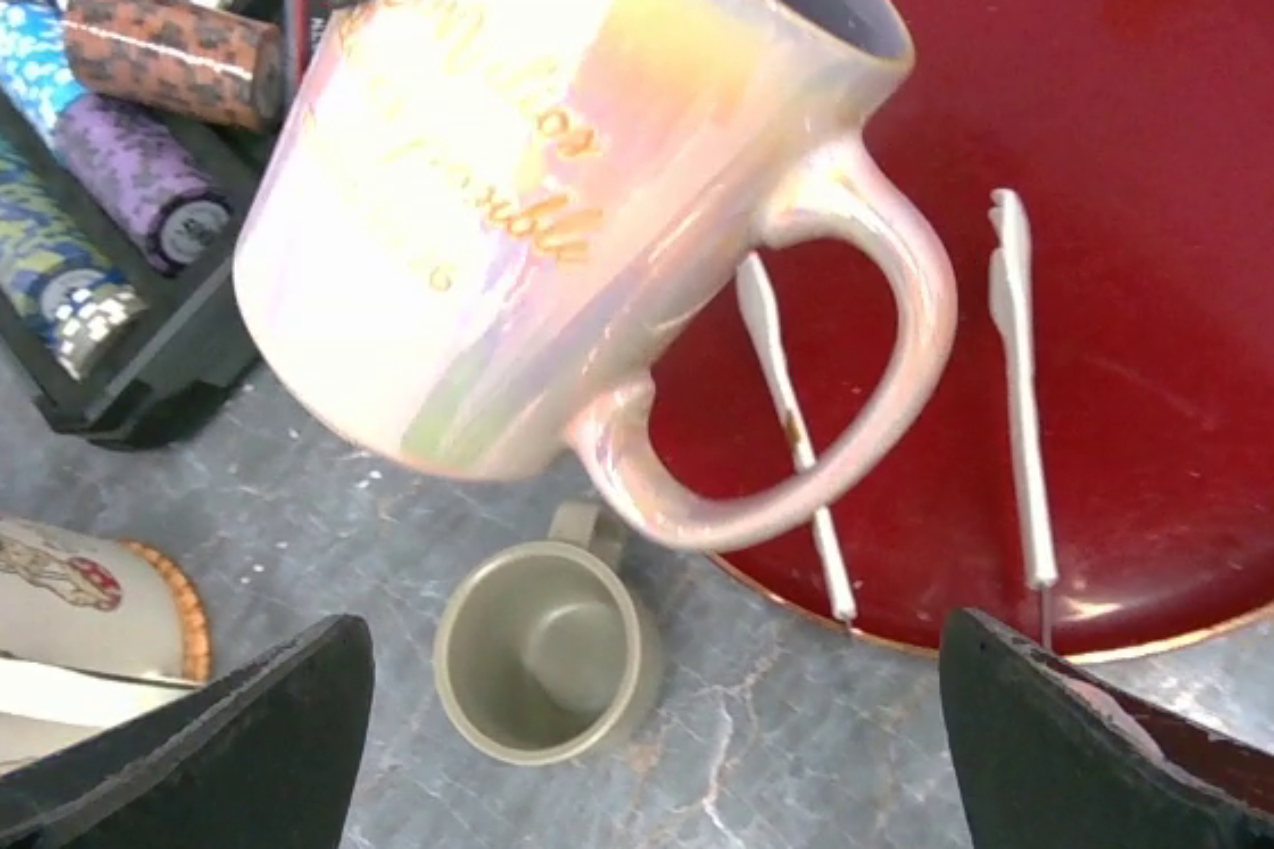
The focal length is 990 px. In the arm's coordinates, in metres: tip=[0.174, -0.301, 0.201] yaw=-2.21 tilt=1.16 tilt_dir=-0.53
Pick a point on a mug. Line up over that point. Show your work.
Mug: at (572, 130)
Going straight down, the gripper lands at: (796, 715)
Error right in the image ≈ -0.005 m
Error up in the image ≈ 0.072 m
Image right, in the arm's axes = (cos(yaw), sin(yaw)) = (cos(-2.21), sin(-2.21)) = (-0.597, -0.803)
Image up, in the arm's axes = (-sin(yaw), cos(yaw)) = (0.803, -0.597)
Move = error right × image right + error up × image up = -0.005 × (-0.597, -0.803) + 0.072 × (0.803, -0.597) = (0.061, -0.039) m
Goal = tip + move = (0.174, -0.301) + (0.061, -0.039) = (0.235, -0.340) m
Length of the move = √(0.061² + (-0.039)²) = 0.072 m
Lined up already (within 0.02 m)? 0.072 ≥ 0.02, so no
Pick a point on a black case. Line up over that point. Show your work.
Black case: at (121, 410)
Going straight down, the gripper lands at: (796, 715)
Error right in the image ≈ -0.243 m
Error up in the image ≈ 0.115 m
Image right, in the arm's axes = (cos(yaw), sin(yaw)) = (cos(-2.21), sin(-2.21)) = (-0.597, -0.803)
Image up, in the arm's axes = (-sin(yaw), cos(yaw)) = (0.803, -0.597)
Move = error right × image right + error up × image up = -0.243 × (-0.597, -0.803) + 0.115 × (0.803, -0.597) = (0.237, 0.126) m
Goal = tip + move = (0.174, -0.301) + (0.237, 0.126) = (0.411, -0.175) m
Length of the move = √(0.237² + 0.126²) = 0.268 m
Lined up already (within 0.02 m)? 0.268 ≥ 0.02, so no
